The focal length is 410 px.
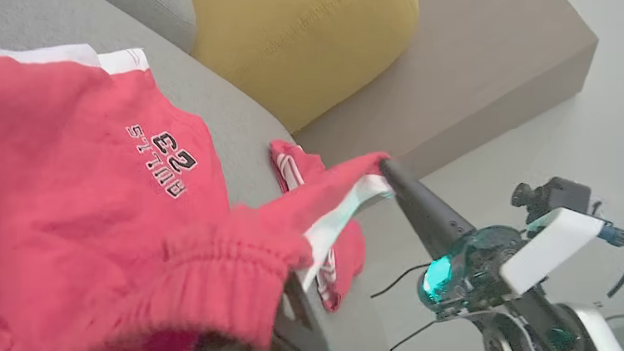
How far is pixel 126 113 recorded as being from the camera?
0.277 meters

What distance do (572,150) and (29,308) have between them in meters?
1.109

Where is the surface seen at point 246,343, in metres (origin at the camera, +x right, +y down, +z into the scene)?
(-0.012, 0.031, 0.072)

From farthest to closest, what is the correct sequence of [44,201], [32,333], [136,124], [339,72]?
[339,72] → [136,124] → [44,201] → [32,333]

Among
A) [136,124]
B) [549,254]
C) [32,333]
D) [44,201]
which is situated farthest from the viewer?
[136,124]

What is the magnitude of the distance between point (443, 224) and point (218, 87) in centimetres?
39.1

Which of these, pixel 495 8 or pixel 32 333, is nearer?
pixel 32 333

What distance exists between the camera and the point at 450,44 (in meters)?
0.923

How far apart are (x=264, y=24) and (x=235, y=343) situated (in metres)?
0.738

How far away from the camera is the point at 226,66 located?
76.5 centimetres

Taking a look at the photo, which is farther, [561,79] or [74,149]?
[561,79]

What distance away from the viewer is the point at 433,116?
0.912 metres

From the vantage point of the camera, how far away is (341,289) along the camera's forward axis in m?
0.504

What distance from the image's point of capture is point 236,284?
78 mm

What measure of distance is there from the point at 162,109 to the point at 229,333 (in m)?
0.293

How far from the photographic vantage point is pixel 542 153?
1019 millimetres

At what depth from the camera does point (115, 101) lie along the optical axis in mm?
270

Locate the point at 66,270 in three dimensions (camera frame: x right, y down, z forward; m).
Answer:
(-0.110, 0.042, 0.166)

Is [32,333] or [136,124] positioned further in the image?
[136,124]

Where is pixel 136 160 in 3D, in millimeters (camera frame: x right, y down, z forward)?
(-117, -10, 262)

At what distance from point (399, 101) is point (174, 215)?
2.481 ft

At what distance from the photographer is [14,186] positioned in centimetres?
17.2

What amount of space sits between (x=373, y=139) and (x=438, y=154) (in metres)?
0.168
